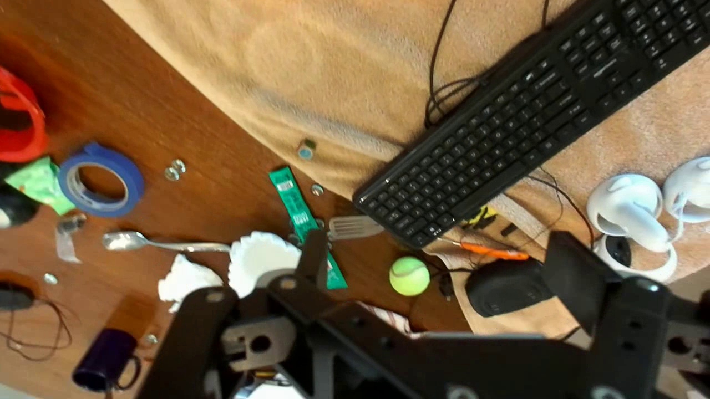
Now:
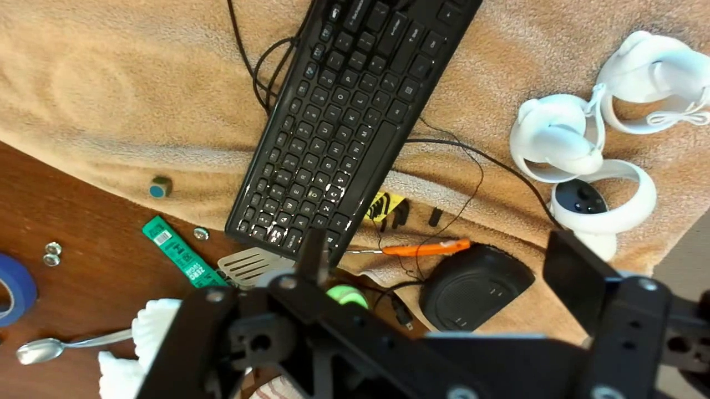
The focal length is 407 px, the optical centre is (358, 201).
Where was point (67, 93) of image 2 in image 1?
[259, 50]
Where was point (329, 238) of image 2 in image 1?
[432, 228]
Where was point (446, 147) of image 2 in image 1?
[545, 186]
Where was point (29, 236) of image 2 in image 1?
[158, 149]
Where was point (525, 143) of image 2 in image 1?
[609, 207]
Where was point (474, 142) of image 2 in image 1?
[566, 188]
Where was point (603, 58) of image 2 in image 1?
[683, 161]
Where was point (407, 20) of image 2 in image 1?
[575, 98]
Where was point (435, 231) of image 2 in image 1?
[502, 239]
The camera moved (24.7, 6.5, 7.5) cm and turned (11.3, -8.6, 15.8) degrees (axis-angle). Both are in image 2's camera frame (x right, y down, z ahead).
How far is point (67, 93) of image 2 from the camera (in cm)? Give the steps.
In image 1: (259, 50)
Lens distortion: small
Without the rotation = (259, 50) rotated by (-11.3, 8.6, -15.8) degrees = (300, 160)
Disparity in x = 300 - 67 = 233 px
Pixels from centre = 300 - 358 = -58 px
Depth = (focal length · move right - pixels from centre · move ahead) / disparity = (407 · 24.7 - (-58) · 7.5) / 233 = (10052.9 - (-435)) / 233 = 10487.9 / 233 = 45.0 cm
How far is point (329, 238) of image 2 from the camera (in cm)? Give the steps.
In image 1: (432, 228)
Lens distortion: small
Without the rotation = (432, 228) rotated by (-11.3, 8.6, -15.8) degrees = (516, 281)
Disparity in x = 516 - 329 = 187 px
Pixels from centre = 516 - 358 = 158 px
Depth = (focal length · move right - pixels from centre · move ahead) / disparity = (407 · 24.7 - 158 · 7.5) / 187 = (10052.9 - 1185) / 187 = 8867.9 / 187 = 47.4 cm
